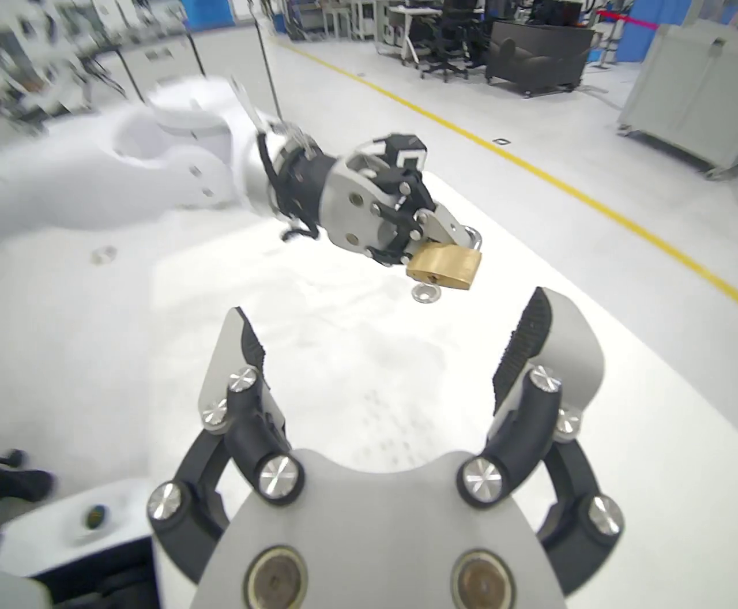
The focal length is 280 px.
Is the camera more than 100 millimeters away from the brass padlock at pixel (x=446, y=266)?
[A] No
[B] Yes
B
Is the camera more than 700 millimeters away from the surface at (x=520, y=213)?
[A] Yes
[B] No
A
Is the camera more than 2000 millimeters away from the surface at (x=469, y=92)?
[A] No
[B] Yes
B
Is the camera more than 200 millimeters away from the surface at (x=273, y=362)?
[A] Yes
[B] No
A
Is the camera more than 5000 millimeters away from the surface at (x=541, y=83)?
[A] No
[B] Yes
A
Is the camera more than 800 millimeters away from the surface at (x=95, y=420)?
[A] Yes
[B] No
B
